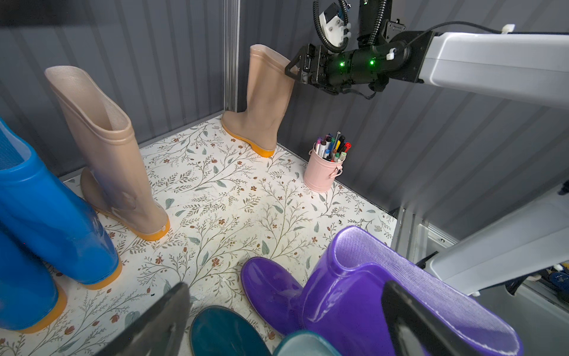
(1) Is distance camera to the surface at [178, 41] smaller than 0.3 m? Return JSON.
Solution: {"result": false}
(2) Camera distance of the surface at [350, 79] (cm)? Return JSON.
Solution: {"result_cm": 38.0}
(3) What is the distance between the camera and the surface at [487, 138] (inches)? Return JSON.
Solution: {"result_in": 17.4}
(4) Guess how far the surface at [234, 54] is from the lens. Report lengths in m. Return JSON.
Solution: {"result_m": 0.703}
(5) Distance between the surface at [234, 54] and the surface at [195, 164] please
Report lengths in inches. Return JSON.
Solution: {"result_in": 15.8}
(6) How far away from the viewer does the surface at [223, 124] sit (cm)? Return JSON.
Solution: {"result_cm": 70.7}
